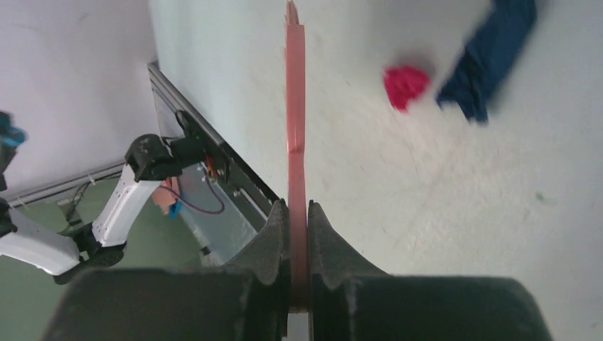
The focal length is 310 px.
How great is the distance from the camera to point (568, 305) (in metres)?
0.22

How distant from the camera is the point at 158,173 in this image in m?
0.58

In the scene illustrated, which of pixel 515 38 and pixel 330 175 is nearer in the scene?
pixel 515 38

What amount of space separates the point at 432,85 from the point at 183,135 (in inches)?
26.15

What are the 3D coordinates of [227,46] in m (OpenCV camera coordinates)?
(-0.115, -0.186, 0.458)

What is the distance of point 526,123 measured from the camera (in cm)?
20.1

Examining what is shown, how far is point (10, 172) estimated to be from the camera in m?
0.74

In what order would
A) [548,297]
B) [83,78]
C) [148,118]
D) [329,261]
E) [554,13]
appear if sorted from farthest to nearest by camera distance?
[148,118]
[83,78]
[548,297]
[554,13]
[329,261]

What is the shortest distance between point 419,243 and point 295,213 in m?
0.23

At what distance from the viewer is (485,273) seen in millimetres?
266

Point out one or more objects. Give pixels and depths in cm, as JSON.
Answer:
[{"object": "magenta scrap", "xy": [406, 84], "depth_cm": 24.5}, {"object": "dark blue scrap", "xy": [491, 57], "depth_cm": 19.3}, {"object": "brush", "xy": [295, 106], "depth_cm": 15.1}]

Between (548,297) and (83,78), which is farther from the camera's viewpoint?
(83,78)

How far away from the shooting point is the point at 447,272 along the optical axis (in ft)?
0.98

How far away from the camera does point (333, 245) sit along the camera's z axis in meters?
0.09

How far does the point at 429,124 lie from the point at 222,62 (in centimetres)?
35.8

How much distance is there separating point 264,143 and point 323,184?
0.13m

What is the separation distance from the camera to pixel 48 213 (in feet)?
2.80

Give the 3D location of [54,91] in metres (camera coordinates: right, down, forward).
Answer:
(-0.570, -0.181, 0.692)
